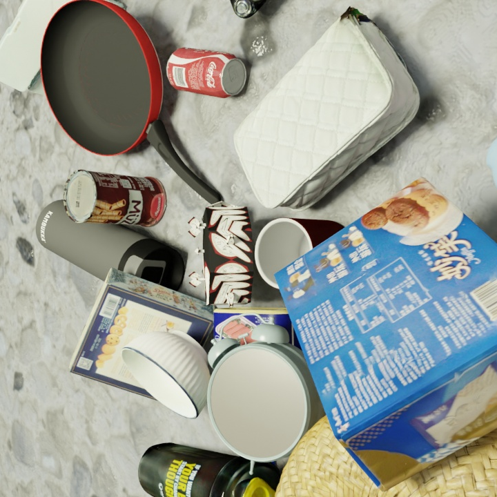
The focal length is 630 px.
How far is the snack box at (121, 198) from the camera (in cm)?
85.0
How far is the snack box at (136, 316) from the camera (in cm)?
80.6
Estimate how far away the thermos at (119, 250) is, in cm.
89.5
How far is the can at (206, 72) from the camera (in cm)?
78.4
